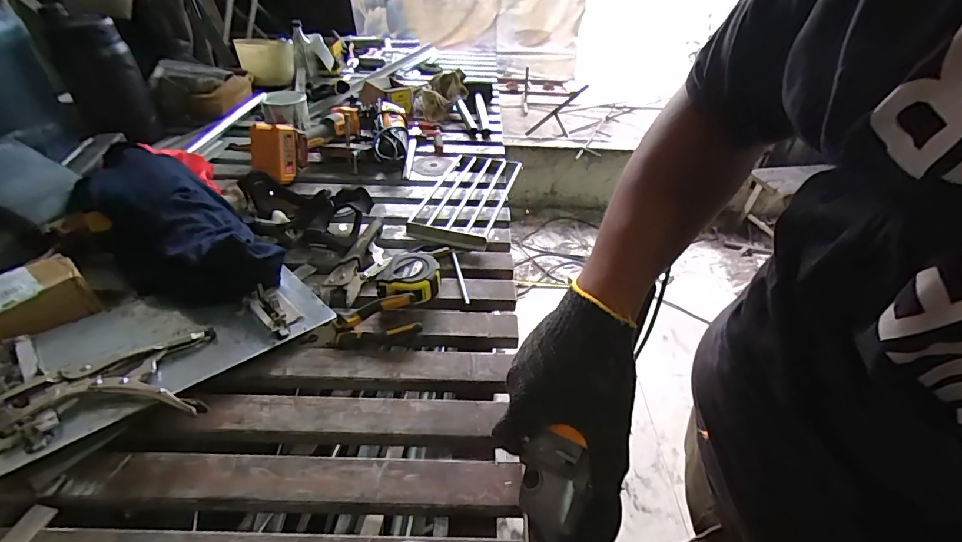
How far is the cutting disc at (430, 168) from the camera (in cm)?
103.4
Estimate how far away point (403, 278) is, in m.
0.650
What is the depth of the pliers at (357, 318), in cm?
61.4
